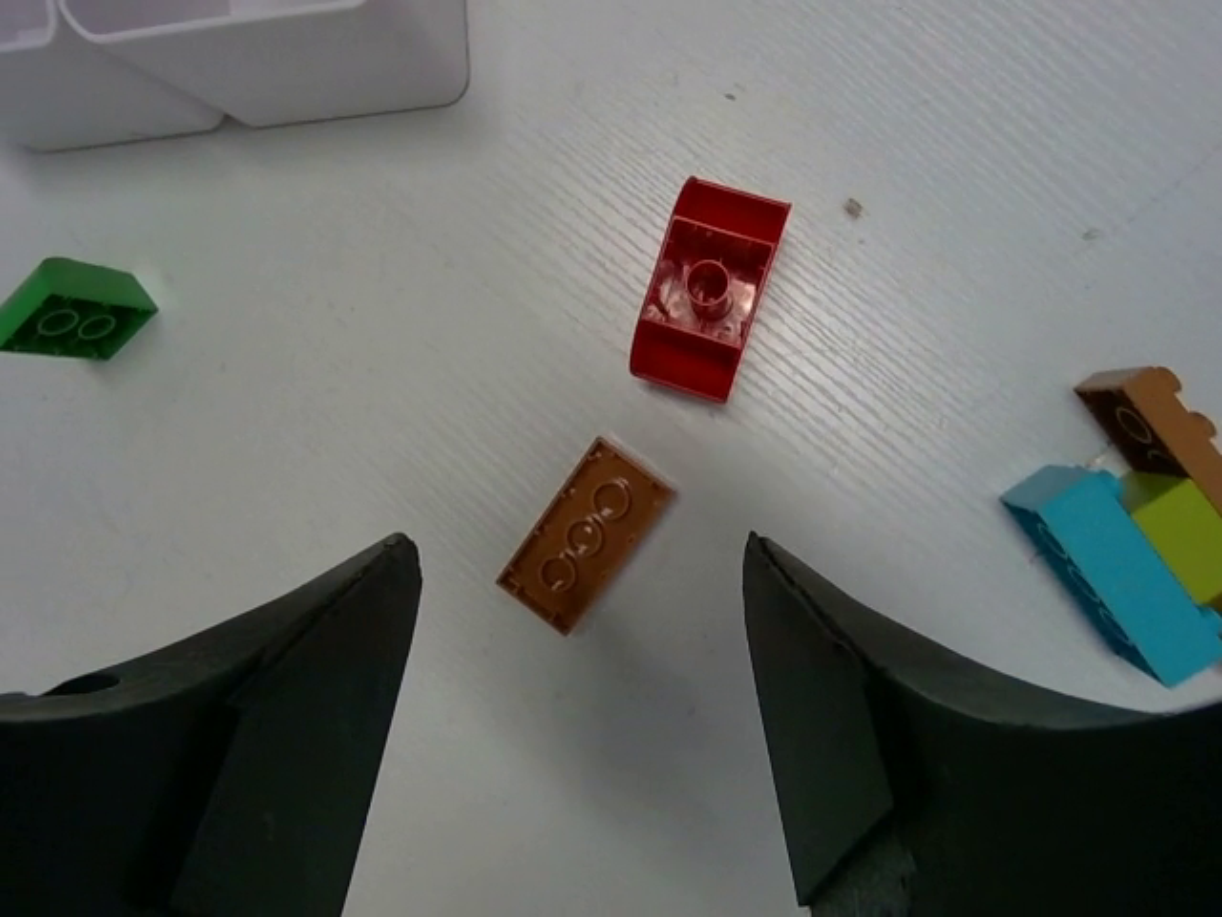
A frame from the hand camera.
The blue plastic brick at x=1066, y=507 sits 8.4 inches from the camera.
A grasp on the brown lego at x=608, y=501 requires a jaw opening of about 1.3 inches.
At full length, the brown lego at x=608, y=501 measures close to 2.5 inches.
